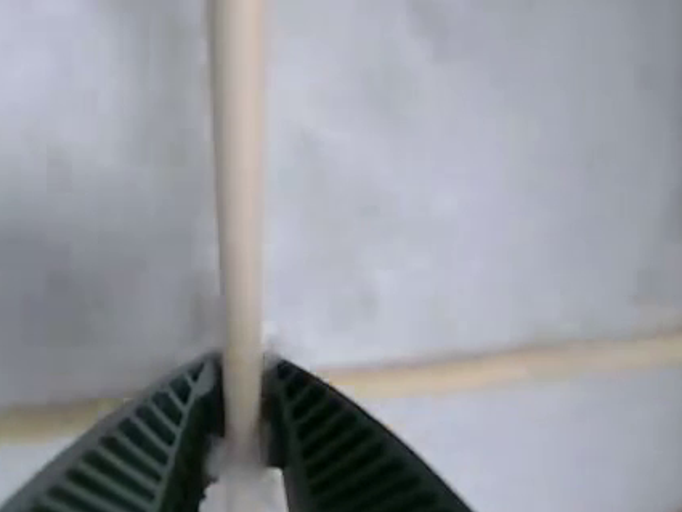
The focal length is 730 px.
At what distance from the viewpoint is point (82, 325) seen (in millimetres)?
146

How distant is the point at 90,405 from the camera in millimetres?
154

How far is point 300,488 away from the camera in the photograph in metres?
0.101

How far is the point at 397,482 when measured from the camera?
0.328 feet

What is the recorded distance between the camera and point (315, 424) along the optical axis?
0.373ft

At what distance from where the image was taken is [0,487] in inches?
6.01

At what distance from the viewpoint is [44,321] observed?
0.472 feet

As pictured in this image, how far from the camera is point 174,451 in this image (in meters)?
0.102

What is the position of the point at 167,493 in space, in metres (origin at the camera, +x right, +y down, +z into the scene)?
(-0.023, 0.031, 0.096)

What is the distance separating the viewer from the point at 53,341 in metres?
0.146
